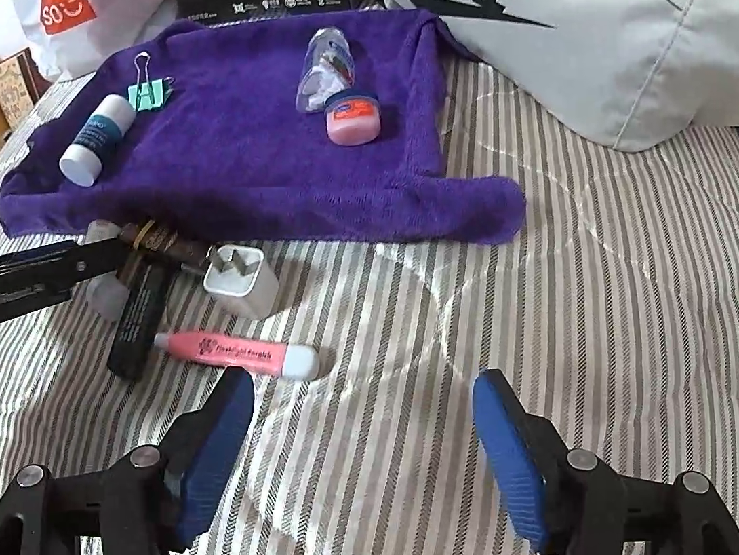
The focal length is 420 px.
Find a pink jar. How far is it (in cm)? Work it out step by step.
Pixel: (353, 114)
Edges: (326, 121), (379, 114)
Size in pixels = sqrt((379 - 326)^2 + (121 - 114)^2) = 53 px
Actual size ≈ 3.3 cm
Depth = focal length * actual size / size in pixels = 420 * 3.3 / 53 = 26.2 cm
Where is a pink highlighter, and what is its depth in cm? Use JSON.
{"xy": [274, 359], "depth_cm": 18.3}
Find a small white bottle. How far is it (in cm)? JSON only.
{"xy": [82, 163], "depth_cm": 25.6}
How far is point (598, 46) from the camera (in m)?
0.189
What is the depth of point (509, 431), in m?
0.086
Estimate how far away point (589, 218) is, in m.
0.217
